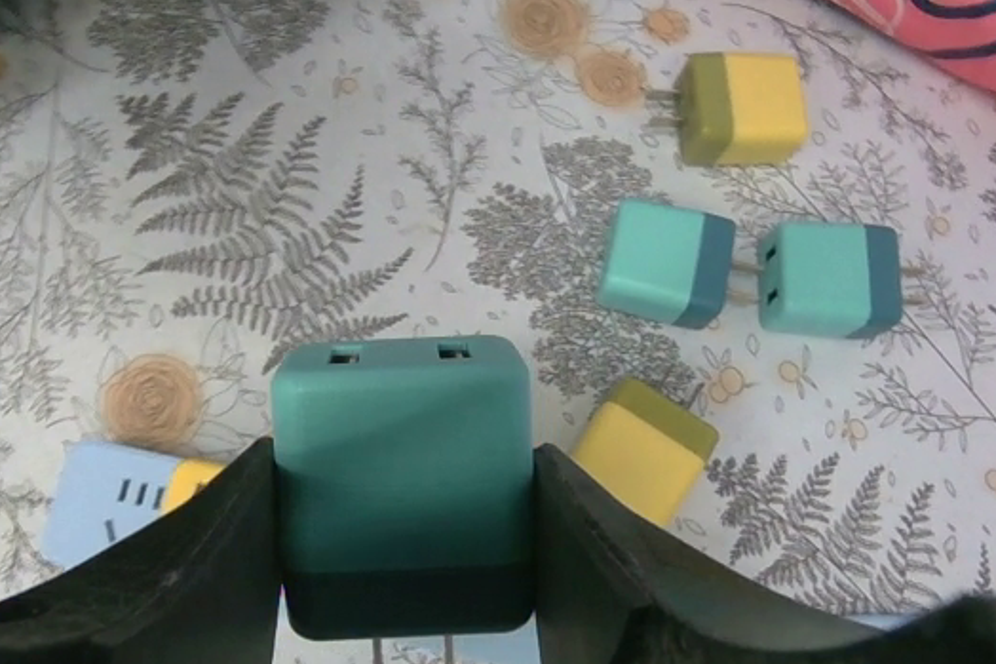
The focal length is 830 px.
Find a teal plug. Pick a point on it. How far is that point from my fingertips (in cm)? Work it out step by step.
Where the fingertips would meet: pixel (408, 461), depth ≈ 14.9 cm
Teal plug: pixel (402, 430), depth ≈ 12.3 cm
Forward = object depth - fingertip depth = 12.3 - 14.9 = -2.6 cm
Right of the fingertips ≈ -0.1 cm
Down from the fingertips ≈ -0.8 cm
Total distance = √(forward² + right² + down²) = √((-2.6)² + (-0.1)² + (-0.8)²) = 2.7 cm
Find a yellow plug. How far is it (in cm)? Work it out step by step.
Location: (649, 444)
Edge pixels: (592, 416), (694, 483)
Size in the image = √((694 - 592)² + (483 - 416)²) = 122 px
Physical size ≈ 4.2 cm
Distance from the camera = focal length · physical size / size in the image = 830 · 4.2 / 122 = 28.6 cm
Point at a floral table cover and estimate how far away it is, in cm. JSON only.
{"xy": [289, 132], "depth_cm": 35.2}
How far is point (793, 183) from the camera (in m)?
0.349
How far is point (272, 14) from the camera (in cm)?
36.7
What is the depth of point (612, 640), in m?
0.082
